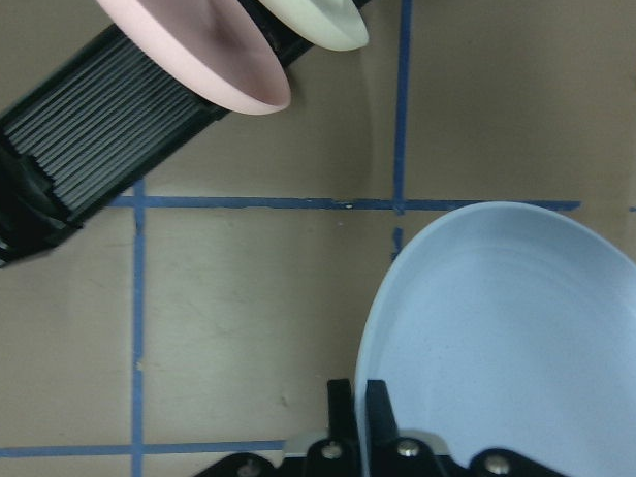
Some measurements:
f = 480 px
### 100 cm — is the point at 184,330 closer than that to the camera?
Yes.

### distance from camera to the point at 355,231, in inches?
About 18.0 in.

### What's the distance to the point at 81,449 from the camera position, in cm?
About 45.1 cm.

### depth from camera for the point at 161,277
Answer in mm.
About 442 mm.

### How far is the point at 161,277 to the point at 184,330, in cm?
About 5.5 cm.

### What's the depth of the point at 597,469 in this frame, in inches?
About 7.6 in.

